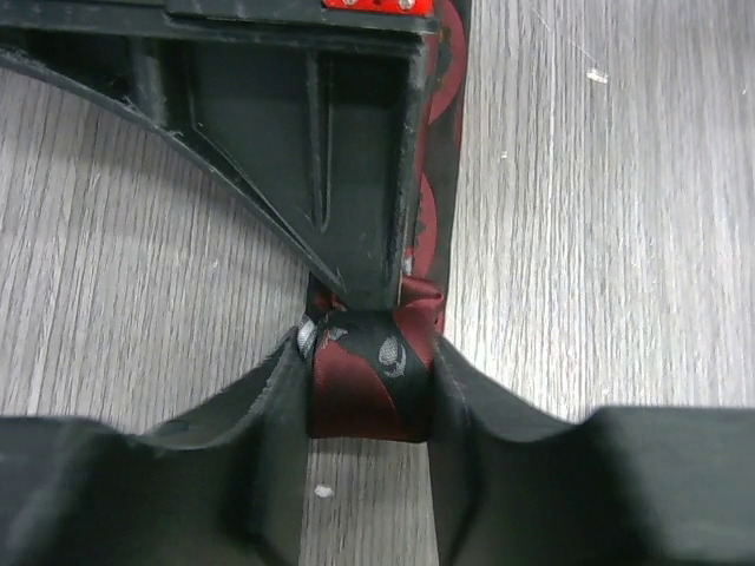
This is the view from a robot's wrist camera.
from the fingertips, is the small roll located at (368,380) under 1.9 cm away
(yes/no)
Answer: No.
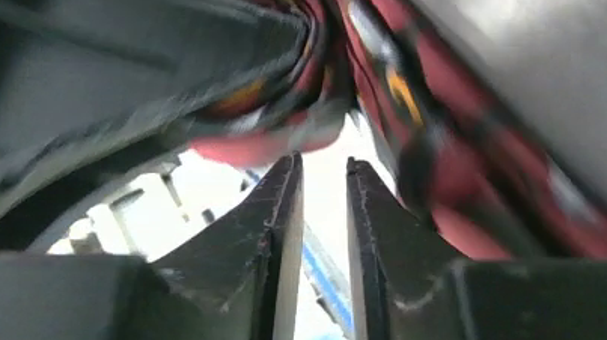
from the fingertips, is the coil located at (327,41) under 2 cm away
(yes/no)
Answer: No.
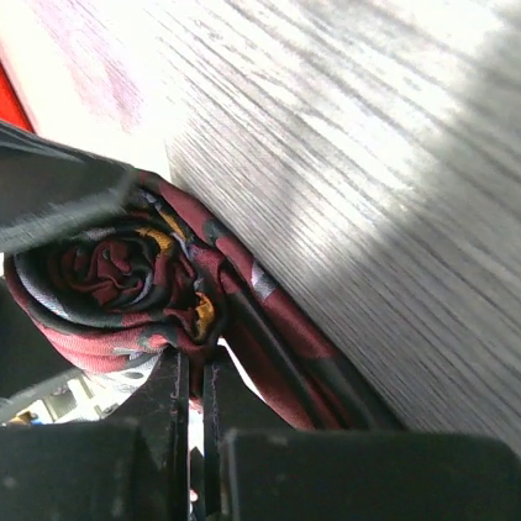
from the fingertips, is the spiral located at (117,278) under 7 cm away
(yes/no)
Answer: Yes.
